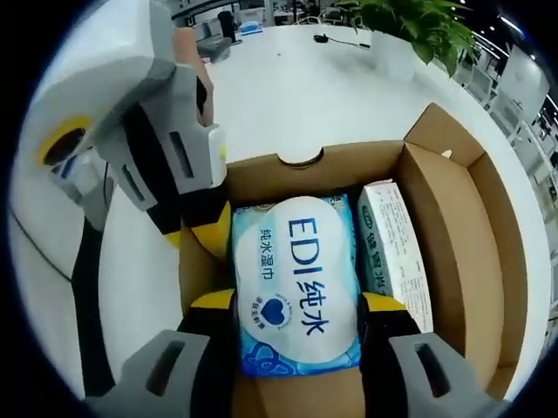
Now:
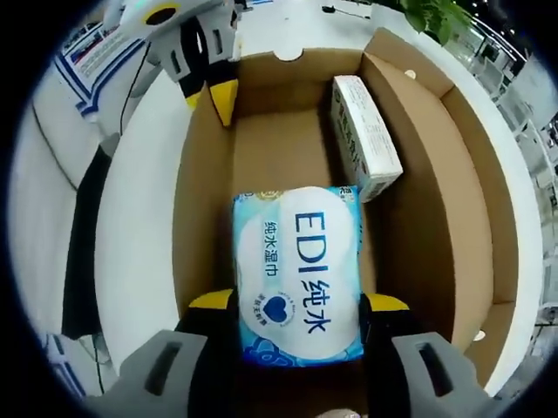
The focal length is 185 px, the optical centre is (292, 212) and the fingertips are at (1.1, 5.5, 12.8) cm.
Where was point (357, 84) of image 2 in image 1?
[393, 199]
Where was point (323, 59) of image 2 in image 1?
[349, 159]
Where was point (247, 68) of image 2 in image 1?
[239, 176]
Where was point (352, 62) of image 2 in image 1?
[388, 159]
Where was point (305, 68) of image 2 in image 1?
[323, 172]
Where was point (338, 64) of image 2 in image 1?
[369, 163]
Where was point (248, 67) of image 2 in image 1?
[240, 175]
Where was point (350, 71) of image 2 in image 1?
[383, 172]
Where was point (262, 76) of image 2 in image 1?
[262, 183]
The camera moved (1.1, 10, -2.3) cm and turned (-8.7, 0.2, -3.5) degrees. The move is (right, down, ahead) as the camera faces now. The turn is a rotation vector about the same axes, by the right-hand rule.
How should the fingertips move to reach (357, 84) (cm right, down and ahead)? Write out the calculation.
Same point in image 1: (393, 199)
Lens distortion: too large to triangulate
Estimated depth: about 13.8 cm
Right of the camera: about 6.2 cm
Down from the camera: about -12.2 cm
From the fingertips = (right, down, depth) - fingertips = (6.2, -12.2, 13.8) - (1.1, 5.5, 12.8) = (5.1, -17.7, 1.0) cm
Between the fingers? no
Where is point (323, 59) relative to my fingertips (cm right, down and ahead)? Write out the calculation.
Same point in image 1: (349, 159)
Lens distortion: too large to triangulate
Estimated depth: about 13.3 cm
Right of the camera: about 3.0 cm
Down from the camera: about -15.0 cm
From the fingertips = (right, down, depth) - fingertips = (3.0, -15.0, 13.3) - (1.1, 5.5, 12.8) = (1.9, -20.5, 0.5) cm
Between the fingers? no
